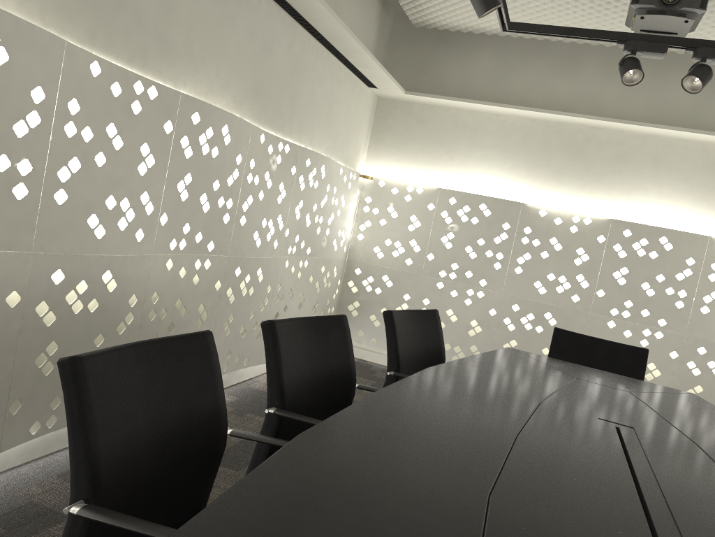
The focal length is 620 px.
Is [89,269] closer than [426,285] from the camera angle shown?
Yes

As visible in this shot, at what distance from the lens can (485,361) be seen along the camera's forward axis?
86.6 inches

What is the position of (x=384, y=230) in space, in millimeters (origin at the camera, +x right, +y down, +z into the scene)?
(202, -286, 4647)

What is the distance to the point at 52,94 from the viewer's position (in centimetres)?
186

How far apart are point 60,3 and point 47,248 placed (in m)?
0.75

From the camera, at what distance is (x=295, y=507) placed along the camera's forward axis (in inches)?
33.1

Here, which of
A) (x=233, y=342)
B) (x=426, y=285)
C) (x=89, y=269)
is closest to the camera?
(x=89, y=269)

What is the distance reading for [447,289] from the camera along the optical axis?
4.52m

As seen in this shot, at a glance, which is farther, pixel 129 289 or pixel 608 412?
pixel 129 289

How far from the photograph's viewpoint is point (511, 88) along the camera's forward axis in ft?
14.7

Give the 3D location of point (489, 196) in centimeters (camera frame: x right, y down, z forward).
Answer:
(93, -51, 439)

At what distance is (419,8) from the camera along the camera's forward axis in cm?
405

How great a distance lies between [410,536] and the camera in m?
0.83

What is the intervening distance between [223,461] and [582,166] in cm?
318

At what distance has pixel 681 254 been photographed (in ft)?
13.2

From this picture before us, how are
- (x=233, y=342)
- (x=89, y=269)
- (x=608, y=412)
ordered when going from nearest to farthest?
(x=608, y=412), (x=89, y=269), (x=233, y=342)

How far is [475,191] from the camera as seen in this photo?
15.0ft

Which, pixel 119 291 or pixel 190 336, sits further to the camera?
pixel 119 291

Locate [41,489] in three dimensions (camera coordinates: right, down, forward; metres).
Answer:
(-1.02, 0.71, 2.01)

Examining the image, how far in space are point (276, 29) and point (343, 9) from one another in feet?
2.89

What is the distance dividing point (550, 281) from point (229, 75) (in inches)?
102

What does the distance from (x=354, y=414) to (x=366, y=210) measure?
3624 millimetres

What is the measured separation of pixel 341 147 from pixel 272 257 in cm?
120
